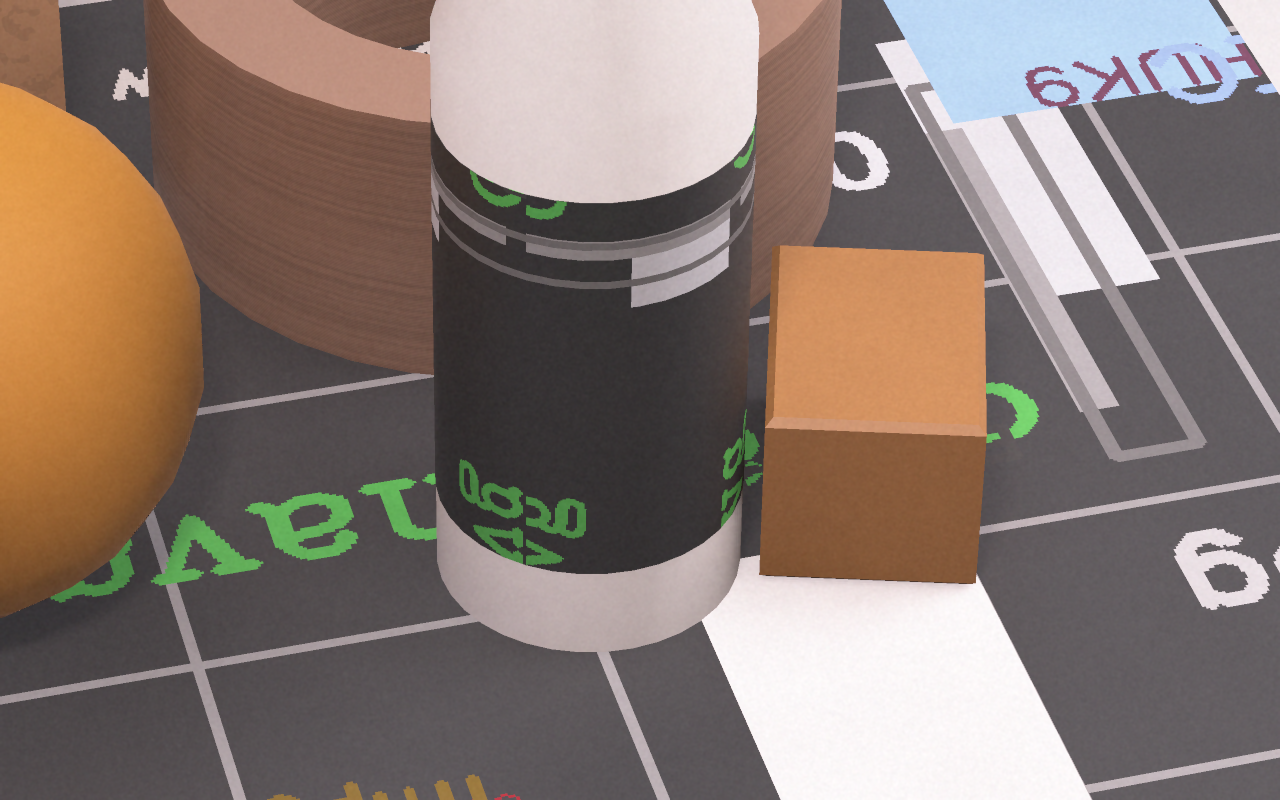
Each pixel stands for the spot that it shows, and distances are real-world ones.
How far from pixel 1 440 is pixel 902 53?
0.219 meters

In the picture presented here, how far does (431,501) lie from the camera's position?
0.750 metres

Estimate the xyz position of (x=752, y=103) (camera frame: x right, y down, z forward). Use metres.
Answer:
(0.015, -0.041, 0.684)

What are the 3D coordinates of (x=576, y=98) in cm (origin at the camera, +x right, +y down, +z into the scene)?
(-0.8, -4.0, 66.4)

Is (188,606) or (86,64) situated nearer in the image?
(188,606)

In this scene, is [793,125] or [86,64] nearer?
[793,125]

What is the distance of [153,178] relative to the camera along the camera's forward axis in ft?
2.652

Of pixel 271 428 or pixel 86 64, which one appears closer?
pixel 271 428

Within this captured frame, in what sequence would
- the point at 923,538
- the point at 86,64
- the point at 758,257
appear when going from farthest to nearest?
the point at 86,64
the point at 758,257
the point at 923,538

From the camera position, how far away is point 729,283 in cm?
69.5

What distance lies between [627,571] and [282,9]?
112mm

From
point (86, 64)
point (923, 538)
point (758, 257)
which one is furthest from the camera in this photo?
point (86, 64)

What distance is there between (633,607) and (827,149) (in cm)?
10.9

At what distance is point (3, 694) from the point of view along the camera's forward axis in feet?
2.346

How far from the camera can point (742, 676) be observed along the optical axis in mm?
720

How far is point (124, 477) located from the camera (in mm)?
698

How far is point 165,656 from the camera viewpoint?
28.42 inches

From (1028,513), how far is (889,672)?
42 millimetres

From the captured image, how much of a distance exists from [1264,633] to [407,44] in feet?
0.646

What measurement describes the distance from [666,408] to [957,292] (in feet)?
0.210

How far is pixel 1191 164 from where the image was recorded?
0.820m

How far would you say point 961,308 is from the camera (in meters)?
0.739

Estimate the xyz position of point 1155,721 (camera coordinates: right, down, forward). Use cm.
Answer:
(7.4, 4.6, 71.4)
